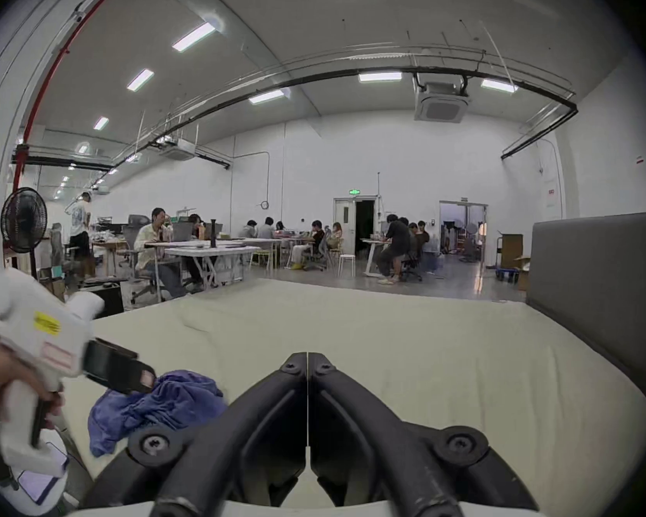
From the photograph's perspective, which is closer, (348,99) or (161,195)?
(348,99)

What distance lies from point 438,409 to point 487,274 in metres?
6.448

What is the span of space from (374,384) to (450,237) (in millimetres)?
7298

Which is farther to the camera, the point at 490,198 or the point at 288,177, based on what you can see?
the point at 288,177

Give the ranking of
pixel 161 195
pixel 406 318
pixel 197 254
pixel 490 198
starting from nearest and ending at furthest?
1. pixel 406 318
2. pixel 197 254
3. pixel 490 198
4. pixel 161 195

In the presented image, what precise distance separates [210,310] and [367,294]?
898 mm

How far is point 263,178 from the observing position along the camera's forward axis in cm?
796.1

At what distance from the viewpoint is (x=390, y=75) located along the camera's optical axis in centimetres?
440.1

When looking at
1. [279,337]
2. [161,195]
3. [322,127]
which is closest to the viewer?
[279,337]

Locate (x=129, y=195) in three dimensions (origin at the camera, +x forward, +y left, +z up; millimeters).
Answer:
(8193, 9986, 3324)

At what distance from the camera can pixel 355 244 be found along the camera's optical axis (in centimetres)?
731.2

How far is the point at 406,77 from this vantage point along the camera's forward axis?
4.487 meters

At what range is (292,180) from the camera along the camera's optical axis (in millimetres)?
7630

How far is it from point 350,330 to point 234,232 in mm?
8604

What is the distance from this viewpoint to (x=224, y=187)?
8.513 m

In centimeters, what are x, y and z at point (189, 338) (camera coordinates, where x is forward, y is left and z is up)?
(61.5, 44.3, -27.1)

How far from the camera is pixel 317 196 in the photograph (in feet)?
24.345

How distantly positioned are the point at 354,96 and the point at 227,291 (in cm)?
724.3

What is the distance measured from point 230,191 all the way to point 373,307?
29.488 ft

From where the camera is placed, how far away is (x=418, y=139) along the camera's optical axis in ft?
20.416

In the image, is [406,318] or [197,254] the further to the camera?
[197,254]

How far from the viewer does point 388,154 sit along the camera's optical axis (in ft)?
21.627

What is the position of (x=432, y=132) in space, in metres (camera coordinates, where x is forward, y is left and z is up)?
(6.045, -3.705, 4.155)
